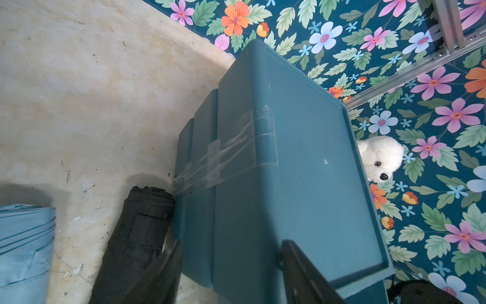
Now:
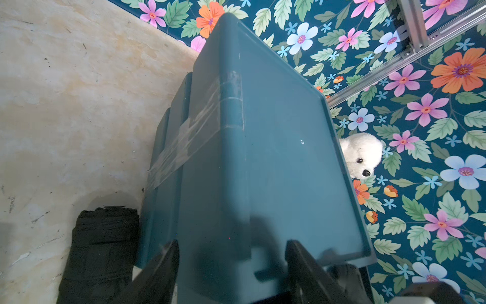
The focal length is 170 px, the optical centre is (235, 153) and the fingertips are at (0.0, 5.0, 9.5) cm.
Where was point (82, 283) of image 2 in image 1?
[126, 243]
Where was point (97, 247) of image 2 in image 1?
[142, 218]
